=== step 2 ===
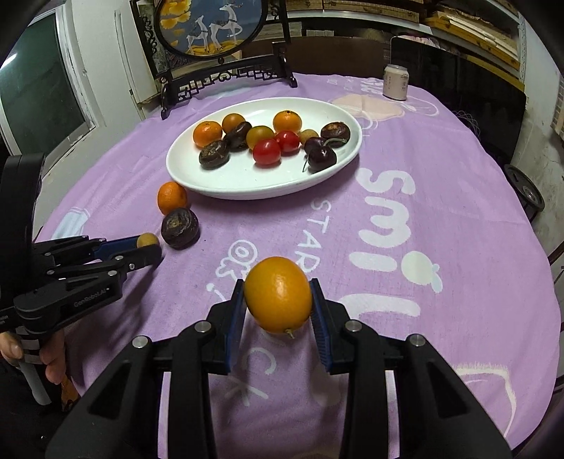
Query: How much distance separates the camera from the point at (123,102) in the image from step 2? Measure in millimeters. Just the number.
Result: 967
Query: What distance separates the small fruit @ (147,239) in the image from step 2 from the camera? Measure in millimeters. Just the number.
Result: 178
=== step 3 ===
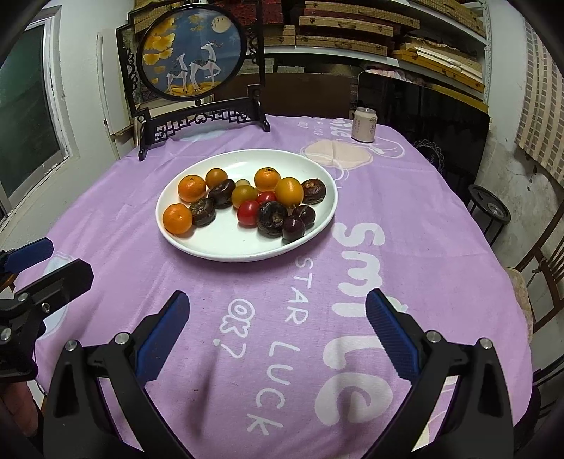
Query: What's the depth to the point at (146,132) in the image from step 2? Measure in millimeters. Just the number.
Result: 435
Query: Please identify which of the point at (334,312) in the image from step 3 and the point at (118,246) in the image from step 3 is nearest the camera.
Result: point at (334,312) in the image from step 3
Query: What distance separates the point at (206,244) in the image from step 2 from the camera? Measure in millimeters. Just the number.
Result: 192
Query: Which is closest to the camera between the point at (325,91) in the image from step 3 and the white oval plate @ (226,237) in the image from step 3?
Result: white oval plate @ (226,237) in the image from step 3
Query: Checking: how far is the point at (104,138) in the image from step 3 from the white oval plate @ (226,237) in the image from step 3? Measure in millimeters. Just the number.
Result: 1476
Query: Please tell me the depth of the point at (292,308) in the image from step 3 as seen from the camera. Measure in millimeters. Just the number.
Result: 201
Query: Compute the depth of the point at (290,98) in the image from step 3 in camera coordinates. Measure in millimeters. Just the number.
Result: 1086
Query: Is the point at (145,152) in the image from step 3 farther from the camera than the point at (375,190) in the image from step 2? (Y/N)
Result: Y
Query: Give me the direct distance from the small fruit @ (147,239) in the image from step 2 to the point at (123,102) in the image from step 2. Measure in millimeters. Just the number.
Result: 1477
